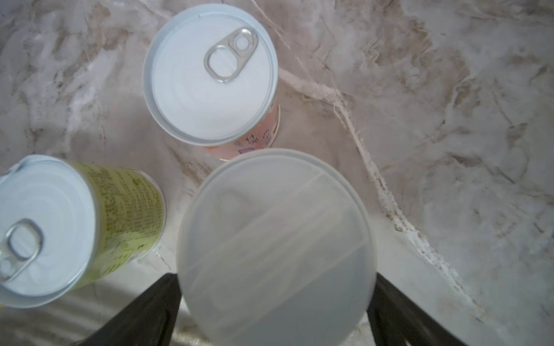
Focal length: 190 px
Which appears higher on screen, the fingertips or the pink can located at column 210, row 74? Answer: The pink can located at column 210, row 74 is higher in the 2D image.
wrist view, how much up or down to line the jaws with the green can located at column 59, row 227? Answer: Moving 1.6 cm up aligns it.
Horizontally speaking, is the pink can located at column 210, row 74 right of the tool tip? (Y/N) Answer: N.
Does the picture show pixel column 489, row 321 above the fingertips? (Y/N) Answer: N.
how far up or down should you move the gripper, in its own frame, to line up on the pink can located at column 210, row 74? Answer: Offset is 8.5 cm up.
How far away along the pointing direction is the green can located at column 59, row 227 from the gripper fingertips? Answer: Roughly 1.7 cm.
